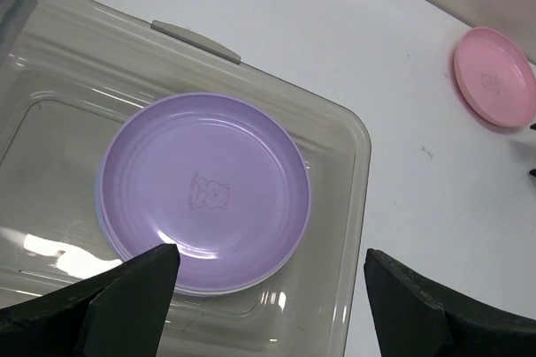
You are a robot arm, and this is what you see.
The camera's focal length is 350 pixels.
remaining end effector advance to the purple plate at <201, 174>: 0.164 metres
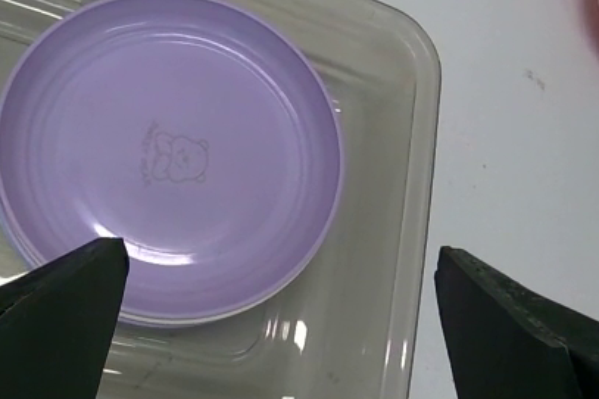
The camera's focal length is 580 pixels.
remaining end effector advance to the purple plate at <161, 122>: 0.166 metres
